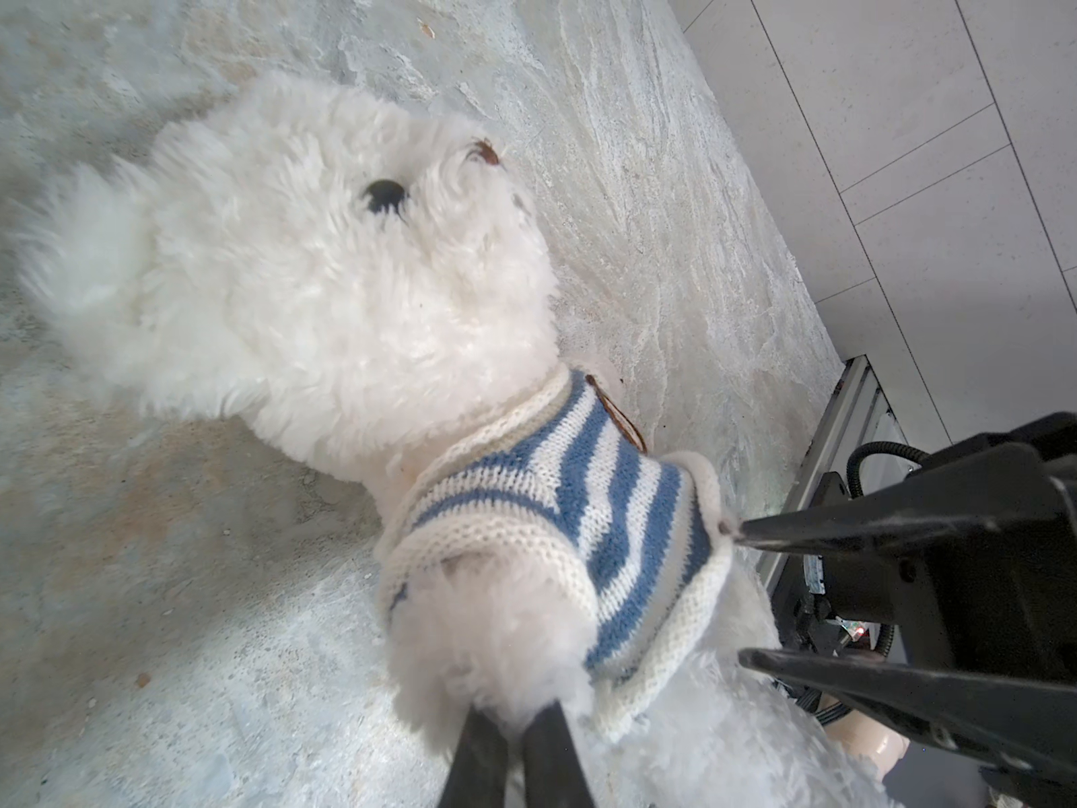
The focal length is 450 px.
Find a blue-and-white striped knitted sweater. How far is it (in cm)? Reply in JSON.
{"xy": [565, 475], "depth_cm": 12.3}
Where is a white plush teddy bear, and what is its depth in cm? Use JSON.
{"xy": [304, 279], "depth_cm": 10.8}
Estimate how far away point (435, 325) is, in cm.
12.2
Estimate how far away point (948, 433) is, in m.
0.56
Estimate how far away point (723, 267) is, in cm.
41.1
